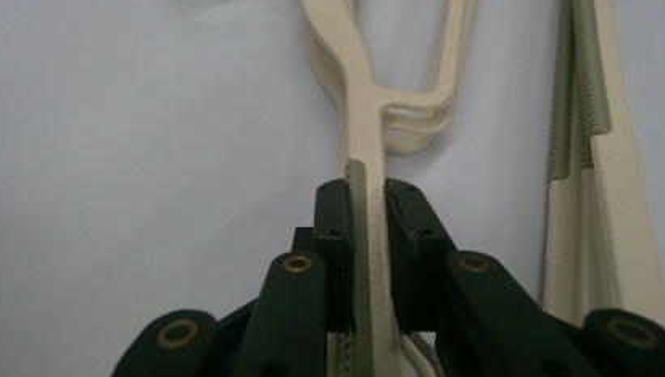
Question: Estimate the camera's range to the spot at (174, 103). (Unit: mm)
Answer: 151 millimetres

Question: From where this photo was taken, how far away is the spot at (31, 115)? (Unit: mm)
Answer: 152 millimetres

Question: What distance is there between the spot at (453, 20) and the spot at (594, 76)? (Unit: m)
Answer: 0.062 metres

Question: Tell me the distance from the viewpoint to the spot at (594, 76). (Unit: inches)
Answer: 5.1 inches

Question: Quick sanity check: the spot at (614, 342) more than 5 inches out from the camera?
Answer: No

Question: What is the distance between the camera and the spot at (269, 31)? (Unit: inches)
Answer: 6.4 inches

